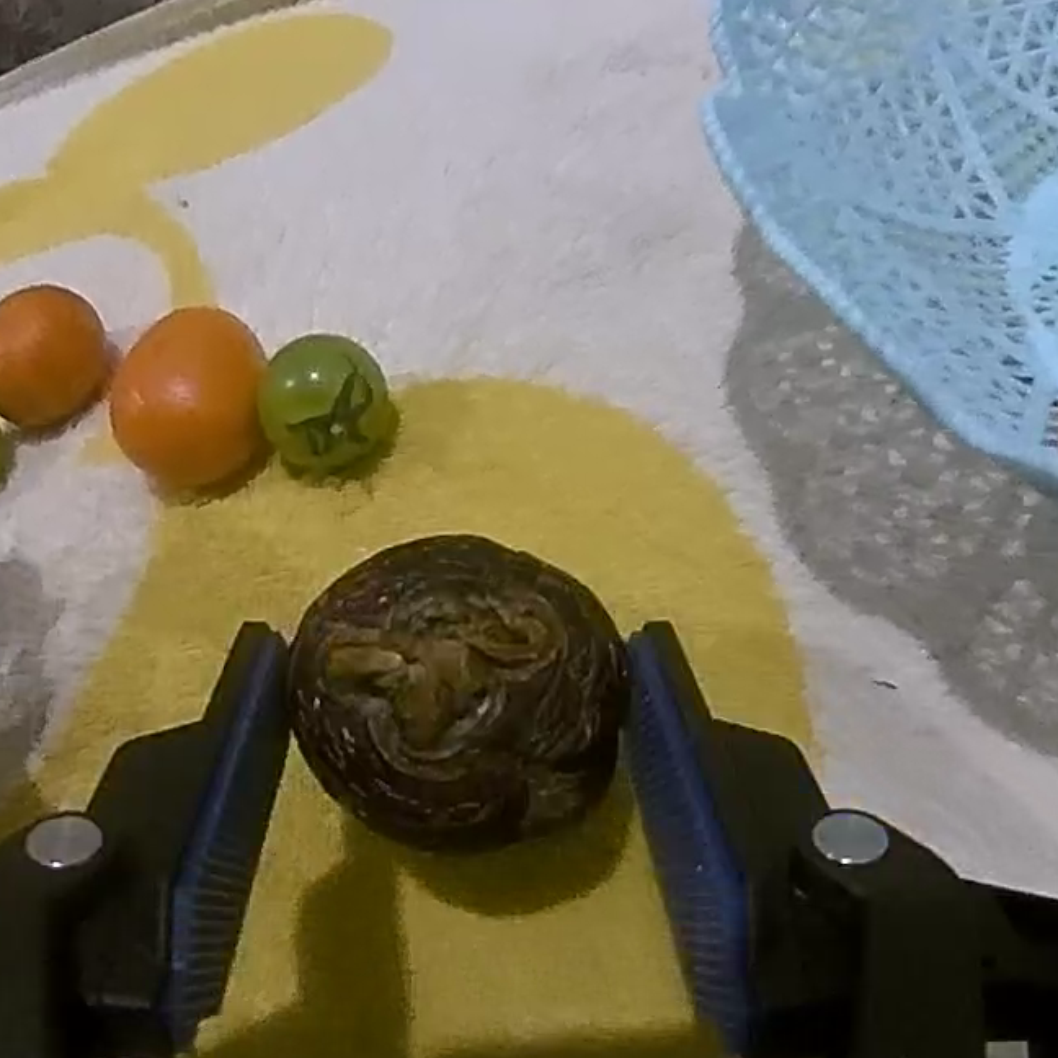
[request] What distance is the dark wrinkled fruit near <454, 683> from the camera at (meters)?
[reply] 0.107 meters.
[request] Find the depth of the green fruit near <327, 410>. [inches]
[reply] 7.7 inches.
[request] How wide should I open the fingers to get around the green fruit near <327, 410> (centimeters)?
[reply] 2.7 centimeters.
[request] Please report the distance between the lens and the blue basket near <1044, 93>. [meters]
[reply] 0.194 meters.
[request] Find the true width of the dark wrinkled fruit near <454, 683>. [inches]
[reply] 1.5 inches.
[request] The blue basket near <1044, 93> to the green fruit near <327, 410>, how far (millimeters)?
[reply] 176 millimeters.
